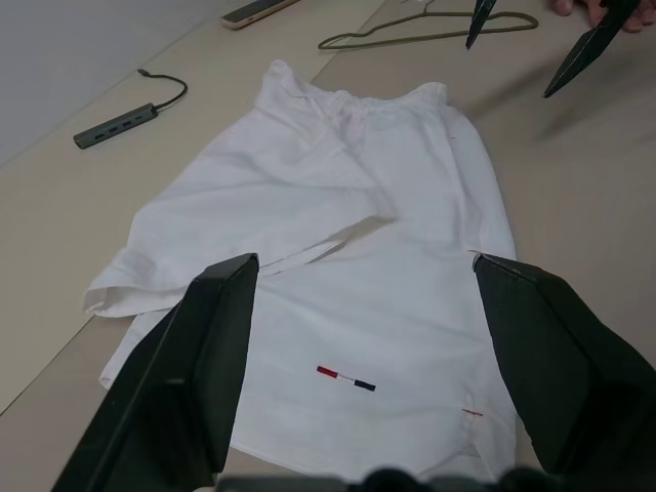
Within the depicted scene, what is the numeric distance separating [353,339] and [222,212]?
186mm

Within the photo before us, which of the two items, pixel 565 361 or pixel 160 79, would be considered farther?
pixel 160 79

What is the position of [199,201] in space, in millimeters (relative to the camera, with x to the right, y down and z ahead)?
(-122, -44, 393)

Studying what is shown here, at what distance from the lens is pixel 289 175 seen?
1.322 feet

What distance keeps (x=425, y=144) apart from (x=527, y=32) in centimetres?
25.2

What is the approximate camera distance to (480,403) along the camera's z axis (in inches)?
9.13

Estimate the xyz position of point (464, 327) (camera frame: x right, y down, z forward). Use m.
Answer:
(0.092, 0.053, 0.264)

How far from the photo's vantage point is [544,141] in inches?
13.77

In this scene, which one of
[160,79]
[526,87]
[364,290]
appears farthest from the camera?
[160,79]

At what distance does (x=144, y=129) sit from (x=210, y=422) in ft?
1.99

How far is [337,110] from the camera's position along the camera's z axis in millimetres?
446

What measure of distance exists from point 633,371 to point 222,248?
1.070 ft

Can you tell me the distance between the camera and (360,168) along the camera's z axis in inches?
14.86

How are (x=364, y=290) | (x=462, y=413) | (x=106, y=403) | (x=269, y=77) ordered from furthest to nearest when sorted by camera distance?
(x=269, y=77) → (x=364, y=290) → (x=462, y=413) → (x=106, y=403)

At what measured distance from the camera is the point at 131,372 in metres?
0.06

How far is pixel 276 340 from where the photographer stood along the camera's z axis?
29.0 centimetres

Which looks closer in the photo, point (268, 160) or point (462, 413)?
point (462, 413)

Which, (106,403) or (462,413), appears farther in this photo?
(462,413)

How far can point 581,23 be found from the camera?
18.24 inches

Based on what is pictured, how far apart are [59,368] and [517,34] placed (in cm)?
60.1

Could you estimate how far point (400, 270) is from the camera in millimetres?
304

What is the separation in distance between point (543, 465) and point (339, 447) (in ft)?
0.60

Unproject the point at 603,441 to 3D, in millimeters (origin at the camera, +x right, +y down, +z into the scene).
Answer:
(45, 31, 64)
